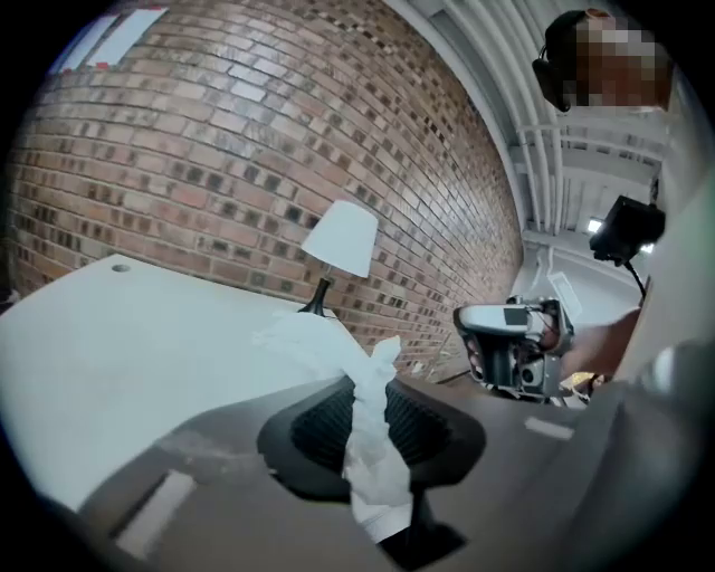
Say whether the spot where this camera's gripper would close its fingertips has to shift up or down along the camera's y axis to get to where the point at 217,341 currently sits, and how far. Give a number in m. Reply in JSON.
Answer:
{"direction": "down", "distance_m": 0.039}

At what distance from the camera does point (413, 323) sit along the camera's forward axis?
41.62 inches

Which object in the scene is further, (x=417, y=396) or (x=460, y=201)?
(x=460, y=201)

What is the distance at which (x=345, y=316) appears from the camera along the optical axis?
759 mm

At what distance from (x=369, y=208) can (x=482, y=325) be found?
0.608 m

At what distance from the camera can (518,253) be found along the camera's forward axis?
2.004m

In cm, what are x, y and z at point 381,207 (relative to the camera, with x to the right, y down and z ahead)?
(7.7, -34.9, 65.2)

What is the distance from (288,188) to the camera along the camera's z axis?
46.2 cm

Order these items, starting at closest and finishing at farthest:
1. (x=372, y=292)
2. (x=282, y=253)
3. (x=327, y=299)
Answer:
(x=282, y=253), (x=327, y=299), (x=372, y=292)

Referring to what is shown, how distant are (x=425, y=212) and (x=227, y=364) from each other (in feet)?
3.057

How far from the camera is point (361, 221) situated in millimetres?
428

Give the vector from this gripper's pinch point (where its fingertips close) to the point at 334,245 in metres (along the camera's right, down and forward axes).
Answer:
(-0.079, -0.171, 0.304)

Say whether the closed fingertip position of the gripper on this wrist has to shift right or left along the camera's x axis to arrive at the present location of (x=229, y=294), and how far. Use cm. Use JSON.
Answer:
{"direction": "left", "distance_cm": 40.0}

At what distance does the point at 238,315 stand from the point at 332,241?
0.299 metres

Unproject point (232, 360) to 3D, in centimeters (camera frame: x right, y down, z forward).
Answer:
(-22.1, 11.7, 23.4)

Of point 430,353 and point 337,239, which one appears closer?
point 337,239

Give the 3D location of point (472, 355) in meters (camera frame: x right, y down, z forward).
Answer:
(0.139, 0.082, 0.186)

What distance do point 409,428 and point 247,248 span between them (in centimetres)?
59.1

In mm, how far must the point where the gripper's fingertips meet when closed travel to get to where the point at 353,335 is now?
735

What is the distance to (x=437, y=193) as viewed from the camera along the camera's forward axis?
0.777 m

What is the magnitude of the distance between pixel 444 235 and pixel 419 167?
1.354 feet

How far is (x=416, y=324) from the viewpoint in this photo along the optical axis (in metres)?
1.075

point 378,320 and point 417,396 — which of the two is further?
point 378,320

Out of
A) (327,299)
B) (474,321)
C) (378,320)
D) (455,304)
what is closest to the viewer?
(474,321)

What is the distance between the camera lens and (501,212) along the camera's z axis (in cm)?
126.2

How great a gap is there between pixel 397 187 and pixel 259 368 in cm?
77.8

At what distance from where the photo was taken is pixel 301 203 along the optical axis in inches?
19.71
